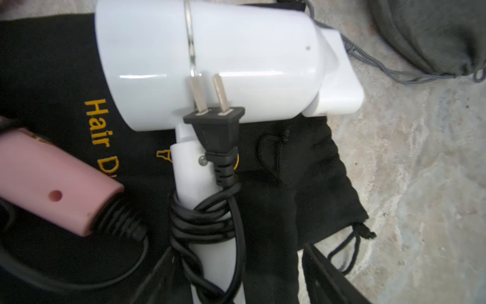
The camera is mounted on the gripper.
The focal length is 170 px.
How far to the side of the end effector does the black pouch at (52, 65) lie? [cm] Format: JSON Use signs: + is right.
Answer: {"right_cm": -13.6}
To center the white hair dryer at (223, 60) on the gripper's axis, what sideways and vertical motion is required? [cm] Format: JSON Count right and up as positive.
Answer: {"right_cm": -0.8, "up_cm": 8.9}
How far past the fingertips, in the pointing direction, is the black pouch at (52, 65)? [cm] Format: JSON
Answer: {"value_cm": 7.5}
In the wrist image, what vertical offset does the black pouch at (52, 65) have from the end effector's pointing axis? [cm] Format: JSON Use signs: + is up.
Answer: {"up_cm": 8.7}
